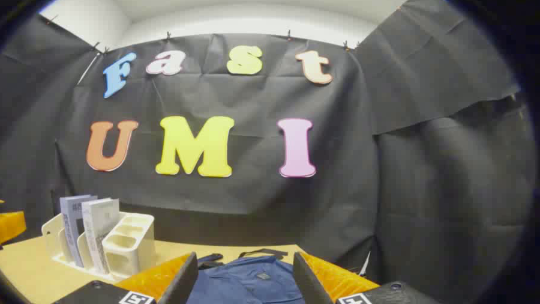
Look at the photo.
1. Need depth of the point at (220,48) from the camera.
~99.4 cm
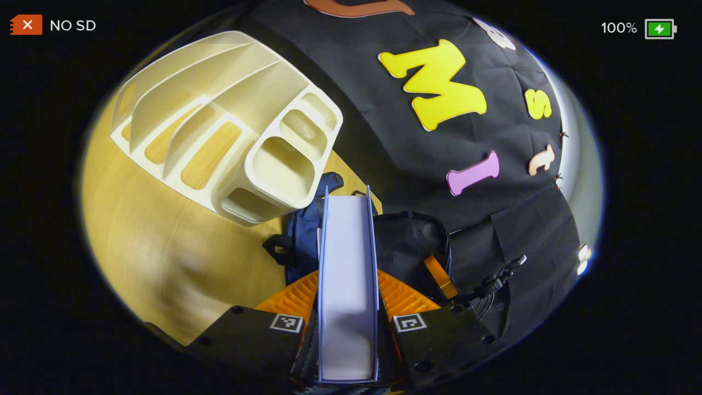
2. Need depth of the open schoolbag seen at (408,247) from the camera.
~29.9 cm
